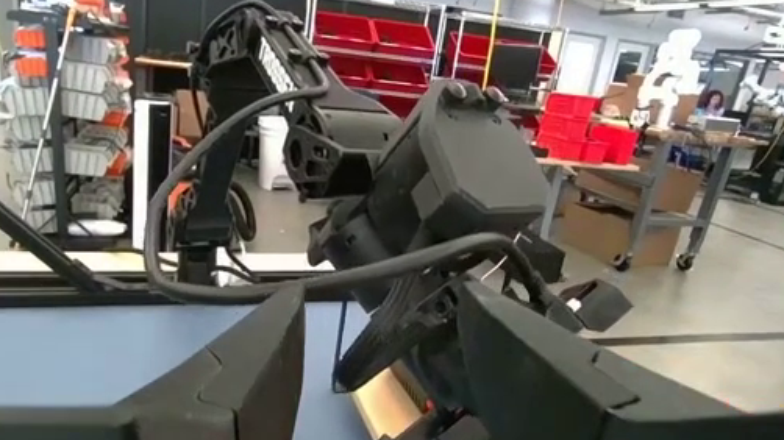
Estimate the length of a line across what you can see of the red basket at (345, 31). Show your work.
Physical span ≈ 50.2 cm
Opposite edges: (316, 27), (376, 36)
Apparent span = √((376 - 316)² + (36 - 27)²) = 61 px
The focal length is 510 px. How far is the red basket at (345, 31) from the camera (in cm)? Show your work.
Distance from the camera = focal length · physical span / apparent span = 510 · 50.2 / 61 = 419.7 cm
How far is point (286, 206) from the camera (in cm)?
377.8
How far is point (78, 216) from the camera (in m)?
2.695
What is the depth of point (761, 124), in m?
4.675
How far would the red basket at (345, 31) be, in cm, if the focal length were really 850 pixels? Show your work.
Distance from the camera = focal length · physical span / apparent span = 850 · 50.2 / 61 = 699.5 cm
